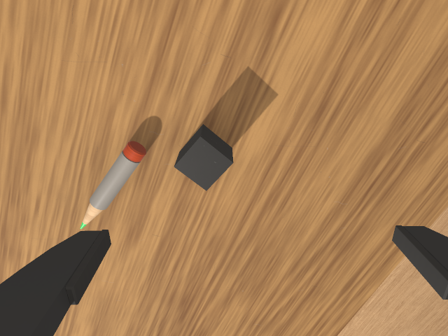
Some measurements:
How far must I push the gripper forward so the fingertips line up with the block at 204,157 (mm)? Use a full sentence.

Along the gripper's pointing direction, the block at 204,157 lies ahead of the fingertips by 86 mm.

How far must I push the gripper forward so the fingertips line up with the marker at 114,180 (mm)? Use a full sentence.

Along the gripper's pointing direction, the marker at 114,180 lies ahead of the fingertips by 99 mm.

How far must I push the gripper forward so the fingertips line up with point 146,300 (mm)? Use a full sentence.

Along the gripper's pointing direction, point 146,300 lies ahead of the fingertips by 118 mm.

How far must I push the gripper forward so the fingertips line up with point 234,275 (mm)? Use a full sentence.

Along the gripper's pointing direction, point 234,275 lies ahead of the fingertips by 117 mm.

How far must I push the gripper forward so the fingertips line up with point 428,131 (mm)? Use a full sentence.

Along the gripper's pointing direction, point 428,131 lies ahead of the fingertips by 112 mm.

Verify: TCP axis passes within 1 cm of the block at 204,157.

nope

